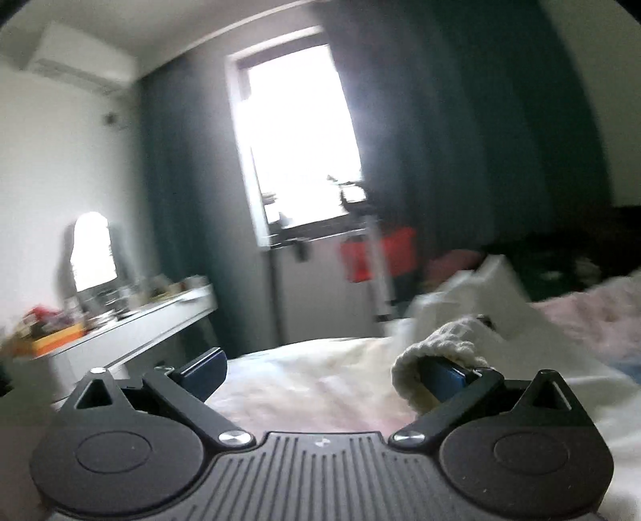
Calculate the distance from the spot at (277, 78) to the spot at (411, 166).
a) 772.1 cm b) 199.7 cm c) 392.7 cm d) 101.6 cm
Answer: d) 101.6 cm
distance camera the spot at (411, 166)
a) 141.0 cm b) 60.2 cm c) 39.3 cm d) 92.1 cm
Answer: a) 141.0 cm
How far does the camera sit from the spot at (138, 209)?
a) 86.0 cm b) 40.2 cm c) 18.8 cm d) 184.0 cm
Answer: d) 184.0 cm
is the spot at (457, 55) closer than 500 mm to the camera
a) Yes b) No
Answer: b) No
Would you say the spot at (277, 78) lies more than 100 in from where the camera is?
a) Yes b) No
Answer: b) No
